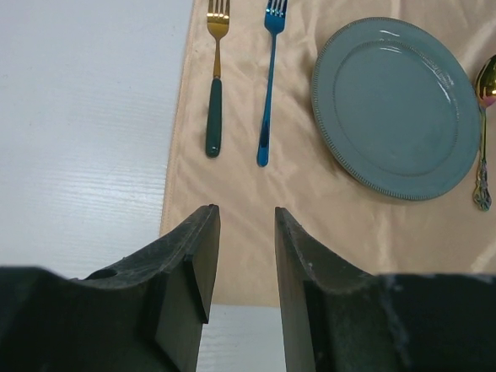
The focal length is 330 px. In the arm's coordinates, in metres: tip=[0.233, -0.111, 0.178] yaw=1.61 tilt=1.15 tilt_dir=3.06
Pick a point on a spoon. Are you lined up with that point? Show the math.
Spoon: at (492, 77)
Going straight down, the gripper lands at: (207, 233)
Error right in the image ~ 0.348 m
Error up in the image ~ 0.202 m
Image right, in the arm's axes = (cos(yaw), sin(yaw)) = (cos(1.61), sin(1.61)) = (-0.039, 0.999)
Image up, in the arm's axes = (-sin(yaw), cos(yaw)) = (-0.999, -0.039)
Move = error right * image right + error up * image up = 0.348 * (-0.039, 0.999) + 0.202 * (-0.999, -0.039) = (-0.215, 0.340) m
New position = tip + move = (0.233, -0.111) + (-0.215, 0.340) = (0.018, 0.229) m
Distance to move = sqrt((-0.215)**2 + 0.340**2) = 0.402 m
Lined up (within 0.02 m)? 0.402 >= 0.02, so no
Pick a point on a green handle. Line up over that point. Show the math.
Green handle: at (214, 123)
Going straight down, the gripper lands at: (207, 233)
Error right in the image ~ 0.002 m
Error up in the image ~ 0.106 m
Image right, in the arm's axes = (cos(yaw), sin(yaw)) = (cos(1.61), sin(1.61)) = (-0.039, 0.999)
Image up, in the arm's axes = (-sin(yaw), cos(yaw)) = (-0.999, -0.039)
Move = error right * image right + error up * image up = 0.002 * (-0.039, 0.999) + 0.106 * (-0.999, -0.039) = (-0.106, -0.002) m
New position = tip + move = (0.233, -0.111) + (-0.106, -0.002) = (0.127, -0.113) m
Distance to move = sqrt((-0.106)**2 + (-0.002)**2) = 0.106 m
Lined up before the move (within 0.02 m)? 0.106 >= 0.02, so no
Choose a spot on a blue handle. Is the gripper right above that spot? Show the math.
Blue handle: at (263, 150)
Going straight down, the gripper lands at: (207, 233)
Error right in the image ~ 0.052 m
Error up in the image ~ 0.084 m
Image right, in the arm's axes = (cos(yaw), sin(yaw)) = (cos(1.61), sin(1.61)) = (-0.039, 0.999)
Image up, in the arm's axes = (-sin(yaw), cos(yaw)) = (-0.999, -0.039)
Move = error right * image right + error up * image up = 0.052 * (-0.039, 0.999) + 0.084 * (-0.999, -0.039) = (-0.086, 0.049) m
New position = tip + move = (0.233, -0.111) + (-0.086, 0.049) = (0.147, -0.062) m
Distance to move = sqrt((-0.086)**2 + 0.049**2) = 0.099 m
Lined up (within 0.02 m)? 0.099 >= 0.02, so no
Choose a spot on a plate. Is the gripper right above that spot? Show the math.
Plate: at (396, 110)
Going straight down, the gripper lands at: (207, 233)
Error right in the image ~ 0.212 m
Error up in the image ~ 0.145 m
Image right, in the arm's axes = (cos(yaw), sin(yaw)) = (cos(1.61), sin(1.61)) = (-0.039, 0.999)
Image up, in the arm's axes = (-sin(yaw), cos(yaw)) = (-0.999, -0.039)
Move = error right * image right + error up * image up = 0.212 * (-0.039, 0.999) + 0.145 * (-0.999, -0.039) = (-0.153, 0.206) m
New position = tip + move = (0.233, -0.111) + (-0.153, 0.206) = (0.080, 0.095) m
Distance to move = sqrt((-0.153)**2 + 0.206**2) = 0.257 m
Lined up (within 0.02 m)? 0.257 >= 0.02, so no
